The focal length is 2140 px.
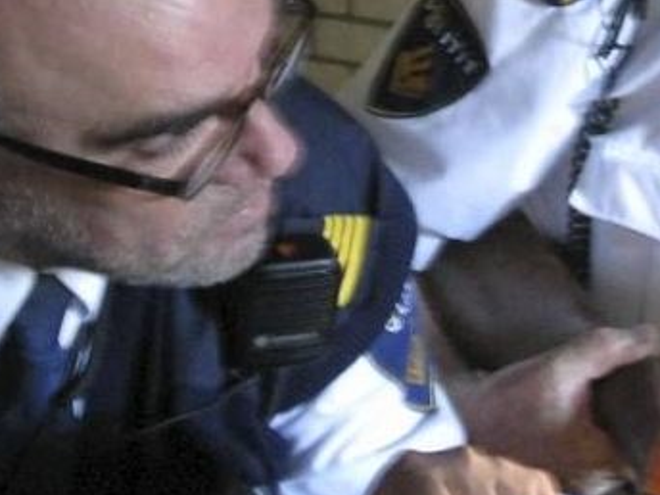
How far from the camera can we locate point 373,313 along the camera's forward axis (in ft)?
5.44

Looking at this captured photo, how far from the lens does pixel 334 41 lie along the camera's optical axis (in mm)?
3795

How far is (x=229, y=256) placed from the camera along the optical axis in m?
1.54

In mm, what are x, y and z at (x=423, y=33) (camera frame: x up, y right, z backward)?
(188, 82, -1879)

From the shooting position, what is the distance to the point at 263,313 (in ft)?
5.17

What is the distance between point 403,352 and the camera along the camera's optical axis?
1.71 meters

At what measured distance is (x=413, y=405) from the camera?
1.71 meters

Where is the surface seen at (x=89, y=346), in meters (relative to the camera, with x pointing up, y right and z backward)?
(-0.07, -0.18, -1.61)

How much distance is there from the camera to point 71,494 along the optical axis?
1.60 m

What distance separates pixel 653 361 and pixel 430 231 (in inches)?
12.7

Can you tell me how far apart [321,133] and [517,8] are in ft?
0.84

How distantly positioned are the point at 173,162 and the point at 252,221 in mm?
72

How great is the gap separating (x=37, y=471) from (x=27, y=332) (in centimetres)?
10

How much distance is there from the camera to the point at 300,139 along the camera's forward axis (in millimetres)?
1628

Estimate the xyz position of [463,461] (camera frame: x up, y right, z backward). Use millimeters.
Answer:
(-142, 89, -1422)

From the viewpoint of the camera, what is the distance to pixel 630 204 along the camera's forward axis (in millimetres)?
1843

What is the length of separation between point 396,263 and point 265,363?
14 centimetres

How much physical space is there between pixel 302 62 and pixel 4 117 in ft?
0.75
